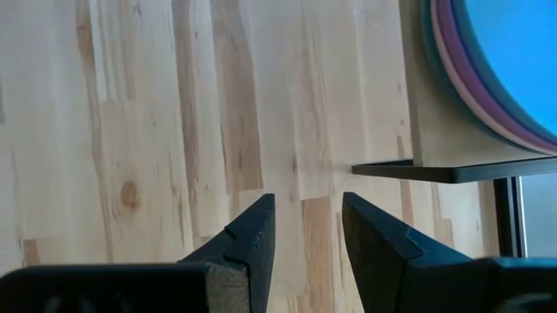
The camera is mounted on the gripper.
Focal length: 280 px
Prompt: Depth-wise, the shelf seen at 439,138 or the point at 319,25: which comes first?
Response: the shelf seen at 439,138

Prompt: Distance of the point at 45,98 from camera < 10 centimeters? True or false?
Response: false

Prompt: From this vantage point, how far off is the point at 282,190?
Response: 34.6 centimeters

Prompt: Tell me how far into the scene the point at 237,209 sits, measured from the camera.
Response: 33.8 centimeters

Prompt: Depth-wise, which is further back, the point at 36,23 or the point at 442,36?
Response: the point at 36,23

Prompt: Measure how far the shelf seen at 439,138 and the point at 282,190 are from each other.
Response: 18.8 centimeters

